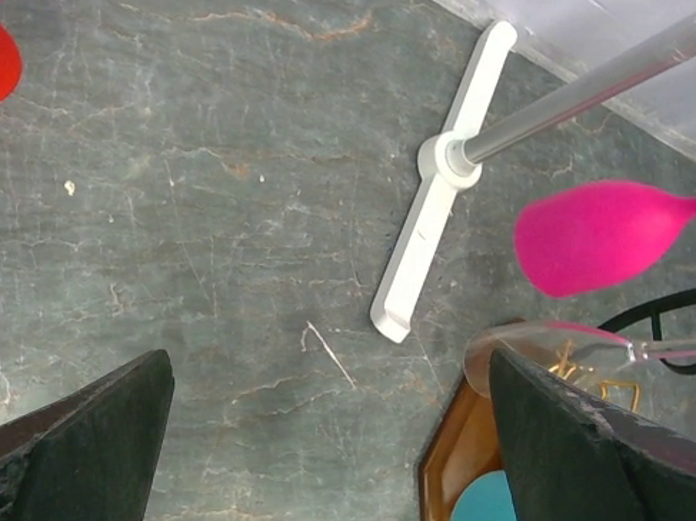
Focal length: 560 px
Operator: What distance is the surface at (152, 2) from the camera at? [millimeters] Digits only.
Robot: 445
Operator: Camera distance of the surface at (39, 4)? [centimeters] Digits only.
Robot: 40.4
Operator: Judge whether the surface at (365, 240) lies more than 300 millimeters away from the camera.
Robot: yes
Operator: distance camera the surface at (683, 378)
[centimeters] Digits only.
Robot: 65.7
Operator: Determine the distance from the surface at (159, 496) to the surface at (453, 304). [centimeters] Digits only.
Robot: 29.8
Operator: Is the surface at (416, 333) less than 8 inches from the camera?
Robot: no
